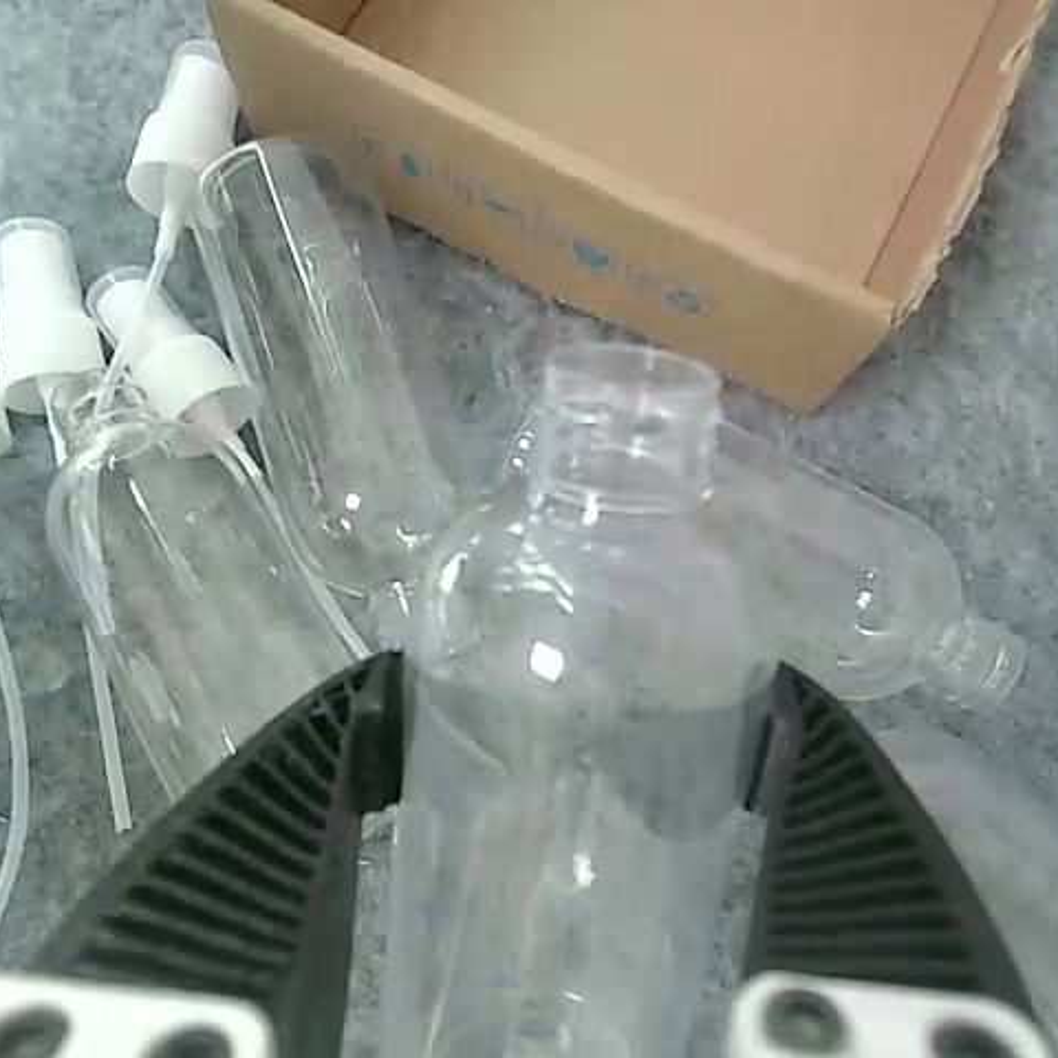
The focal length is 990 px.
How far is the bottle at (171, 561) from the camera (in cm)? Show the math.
Real size: about 4.6 cm
Edges: (85, 607), (271, 510)
Apparent size = sqrt((271 - 85)^2 + (607 - 510)^2) = 210 px
Distance = focal length * real size / apparent size = 990 * 4.6 / 210 = 21.7 cm
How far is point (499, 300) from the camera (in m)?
0.245
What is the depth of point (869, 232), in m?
0.251
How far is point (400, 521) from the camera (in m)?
0.231
